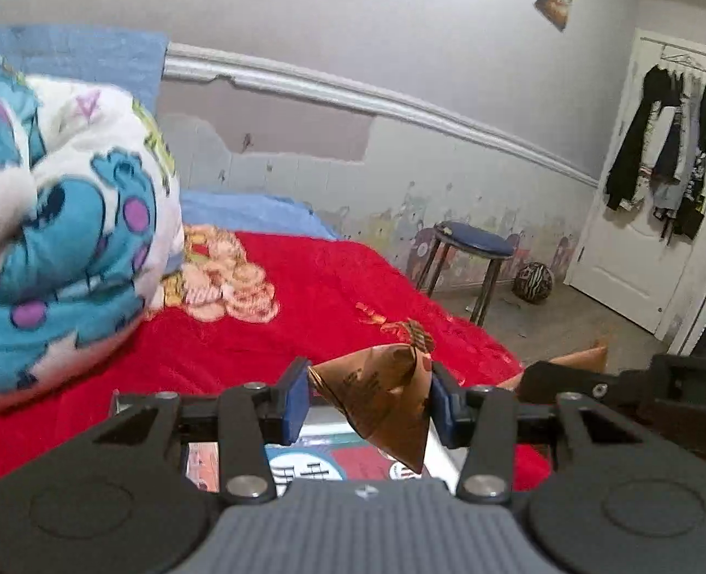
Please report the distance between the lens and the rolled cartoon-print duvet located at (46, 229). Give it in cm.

27.9 centimeters

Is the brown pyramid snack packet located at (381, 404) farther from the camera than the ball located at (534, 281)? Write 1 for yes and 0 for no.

0

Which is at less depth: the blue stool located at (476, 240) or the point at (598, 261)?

the blue stool located at (476, 240)

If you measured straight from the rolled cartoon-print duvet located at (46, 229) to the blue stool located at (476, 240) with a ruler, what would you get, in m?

1.256 meters

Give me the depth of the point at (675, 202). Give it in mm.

1923 millimeters

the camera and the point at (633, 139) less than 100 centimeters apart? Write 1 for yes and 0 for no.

0

